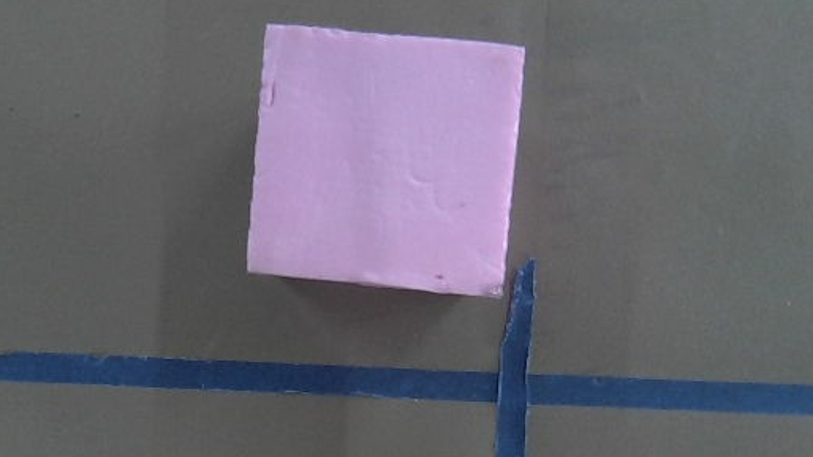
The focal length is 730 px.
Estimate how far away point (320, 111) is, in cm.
17.5
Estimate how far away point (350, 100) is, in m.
0.175
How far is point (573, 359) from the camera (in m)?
0.236
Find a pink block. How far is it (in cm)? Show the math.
Position in the image: (389, 133)
Endpoints: (256, 149), (513, 171)
Size in the image = √((513 - 256)² + (171 - 149)²) = 258 px
Actual size ≈ 6.2 cm
Depth = focal length · actual size / size in the image = 730 · 6.2 / 258 = 17.5 cm
